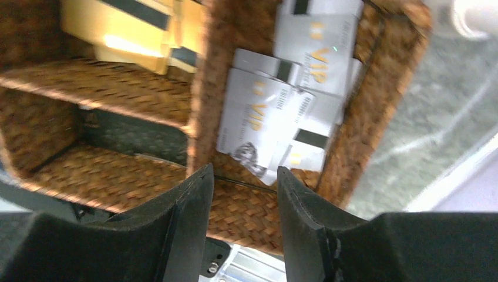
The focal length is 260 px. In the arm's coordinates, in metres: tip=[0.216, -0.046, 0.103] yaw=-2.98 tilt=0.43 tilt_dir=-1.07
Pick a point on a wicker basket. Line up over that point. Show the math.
Wicker basket: pixel (94, 176)
Going straight down, the gripper lands at: (262, 116)
Gap right in the image ≈ -0.155 m
Gap up in the image ≈ -0.053 m
Image right, in the arm's axes = (cos(yaw), sin(yaw)) = (cos(-2.98), sin(-2.98)) = (-0.987, -0.161)
Image up, in the arm's axes = (-sin(yaw), cos(yaw)) = (0.161, -0.987)
Move = gap right · image right + gap up · image up = -0.155 · (-0.987, -0.161) + (-0.053) · (0.161, -0.987) = (0.144, 0.077) m
Goal = tip + move = (0.216, -0.046) + (0.144, 0.077) = (0.360, 0.031) m
Length of the move = √(0.144² + 0.077²) = 0.163 m
Already lined up (within 0.02 m)? 0.163 ≥ 0.02, so no
